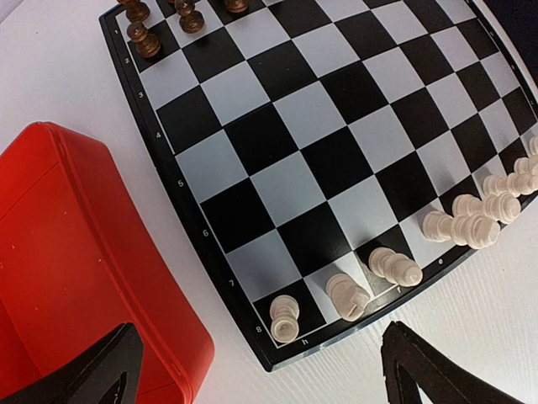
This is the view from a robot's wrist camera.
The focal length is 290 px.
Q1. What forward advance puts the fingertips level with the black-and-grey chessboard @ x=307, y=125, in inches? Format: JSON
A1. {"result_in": 4}

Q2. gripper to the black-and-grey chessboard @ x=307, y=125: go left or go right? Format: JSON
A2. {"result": "right"}

